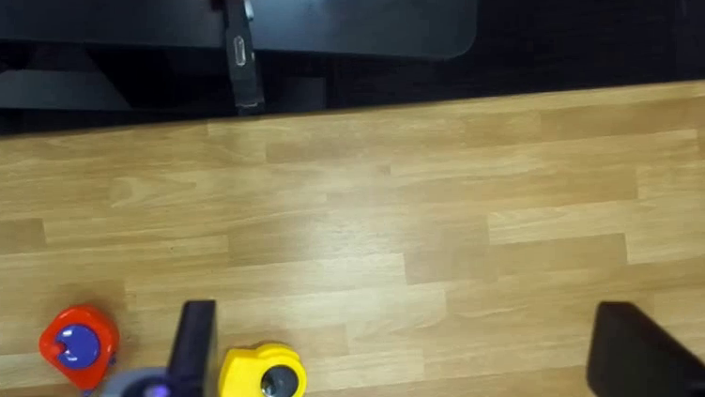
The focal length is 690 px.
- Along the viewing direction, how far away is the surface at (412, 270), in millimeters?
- about 570 mm
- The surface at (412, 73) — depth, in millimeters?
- about 1314 mm
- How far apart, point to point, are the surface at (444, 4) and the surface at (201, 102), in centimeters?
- about 77 cm
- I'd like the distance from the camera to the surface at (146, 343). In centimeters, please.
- about 53 cm
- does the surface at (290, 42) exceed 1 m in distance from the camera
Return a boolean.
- false
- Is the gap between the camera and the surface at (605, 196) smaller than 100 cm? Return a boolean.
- true
